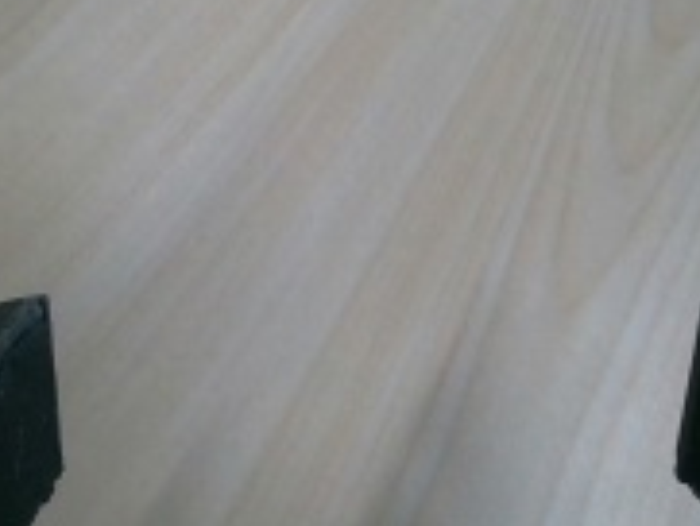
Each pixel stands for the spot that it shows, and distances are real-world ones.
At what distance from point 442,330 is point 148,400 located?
0.054m

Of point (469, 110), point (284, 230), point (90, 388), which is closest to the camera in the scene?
point (90, 388)

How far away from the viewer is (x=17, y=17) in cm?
17.4

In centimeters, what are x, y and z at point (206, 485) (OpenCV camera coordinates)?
(-2.3, 3.6, 13.2)

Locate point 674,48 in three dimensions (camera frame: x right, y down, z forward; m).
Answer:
(0.078, -0.052, 0.209)

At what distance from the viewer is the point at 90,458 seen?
0.130 meters

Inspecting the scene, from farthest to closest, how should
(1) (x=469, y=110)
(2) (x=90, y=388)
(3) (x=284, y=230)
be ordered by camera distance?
(1) (x=469, y=110) > (3) (x=284, y=230) > (2) (x=90, y=388)

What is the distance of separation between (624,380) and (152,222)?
9.2 cm

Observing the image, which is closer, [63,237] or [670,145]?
[63,237]

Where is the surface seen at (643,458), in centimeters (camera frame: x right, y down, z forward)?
(5.2, 3.5, 15.0)

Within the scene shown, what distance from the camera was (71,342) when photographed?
5.50 inches

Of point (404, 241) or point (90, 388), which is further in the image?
point (404, 241)

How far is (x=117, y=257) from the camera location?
150 mm

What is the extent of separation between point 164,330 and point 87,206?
0.029 meters

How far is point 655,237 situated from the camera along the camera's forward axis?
0.177m

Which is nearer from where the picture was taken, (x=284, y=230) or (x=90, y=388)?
(x=90, y=388)

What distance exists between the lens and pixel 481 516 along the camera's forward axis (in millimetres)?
139

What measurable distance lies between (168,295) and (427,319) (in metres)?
0.047

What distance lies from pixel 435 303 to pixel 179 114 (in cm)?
6.4

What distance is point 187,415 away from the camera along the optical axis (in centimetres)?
13.7

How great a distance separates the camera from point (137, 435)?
0.134m

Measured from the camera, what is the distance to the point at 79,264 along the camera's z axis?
0.484ft
